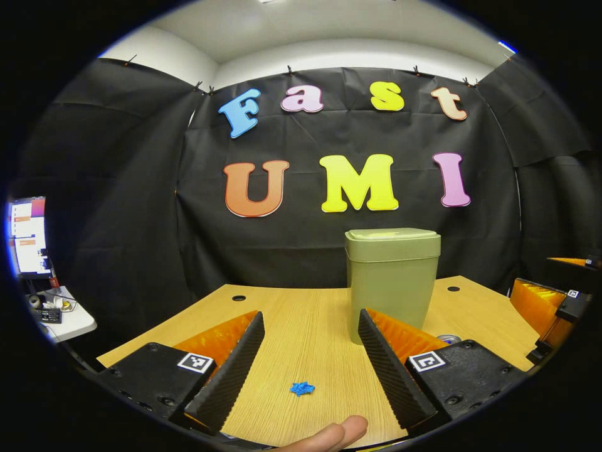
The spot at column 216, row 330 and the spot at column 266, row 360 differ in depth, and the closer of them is the spot at column 216, row 330.
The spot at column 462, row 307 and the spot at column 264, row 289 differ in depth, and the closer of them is the spot at column 462, row 307.
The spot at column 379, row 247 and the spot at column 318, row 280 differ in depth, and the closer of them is the spot at column 379, row 247.
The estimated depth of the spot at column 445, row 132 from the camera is 70.4cm.
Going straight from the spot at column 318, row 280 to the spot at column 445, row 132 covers 102.6cm.
